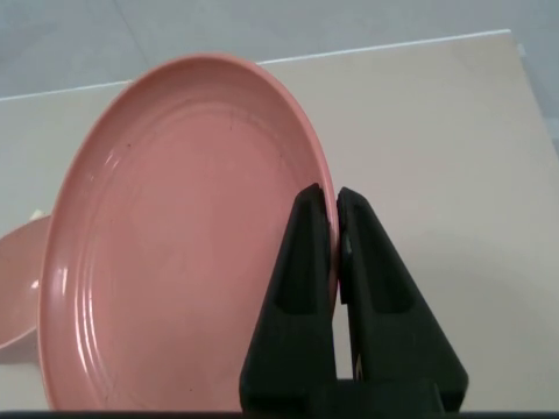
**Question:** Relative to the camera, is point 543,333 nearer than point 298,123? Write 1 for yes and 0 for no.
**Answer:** 0

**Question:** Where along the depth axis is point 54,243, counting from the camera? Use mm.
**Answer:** 193 mm

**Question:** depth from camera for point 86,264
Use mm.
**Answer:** 191 mm

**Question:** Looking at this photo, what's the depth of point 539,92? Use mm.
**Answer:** 560 mm

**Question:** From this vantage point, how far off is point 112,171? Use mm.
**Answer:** 190 mm

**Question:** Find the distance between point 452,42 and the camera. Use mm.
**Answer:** 548 mm

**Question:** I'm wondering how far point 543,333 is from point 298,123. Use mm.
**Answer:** 246 mm

